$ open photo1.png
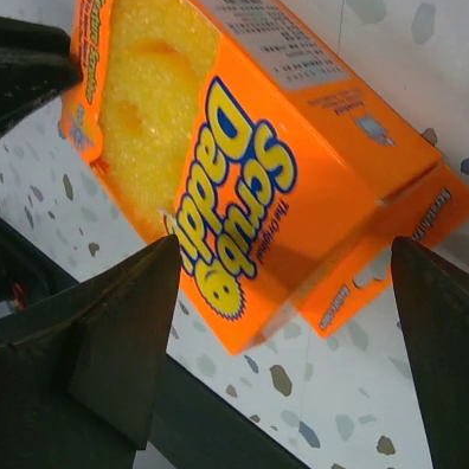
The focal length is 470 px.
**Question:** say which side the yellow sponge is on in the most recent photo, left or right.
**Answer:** left

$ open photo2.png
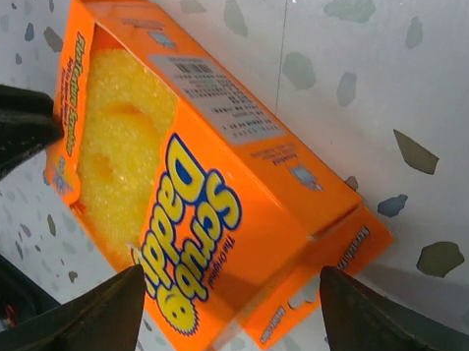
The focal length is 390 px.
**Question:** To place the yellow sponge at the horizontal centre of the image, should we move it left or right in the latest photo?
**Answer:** right

